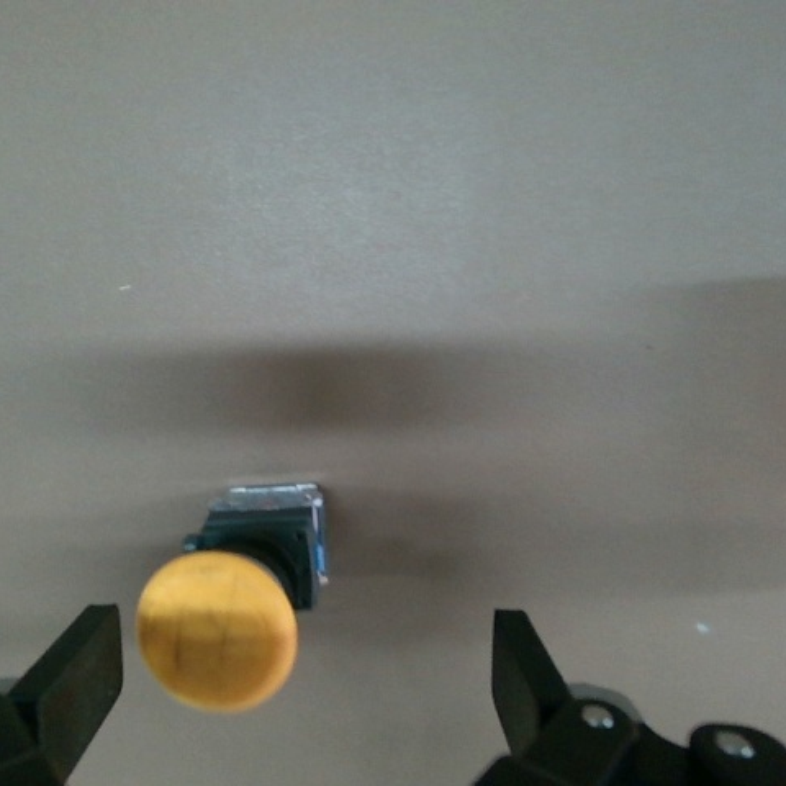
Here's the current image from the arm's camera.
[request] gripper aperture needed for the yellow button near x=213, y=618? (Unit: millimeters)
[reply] 37 mm.
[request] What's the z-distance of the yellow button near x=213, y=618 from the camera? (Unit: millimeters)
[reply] 144 mm.
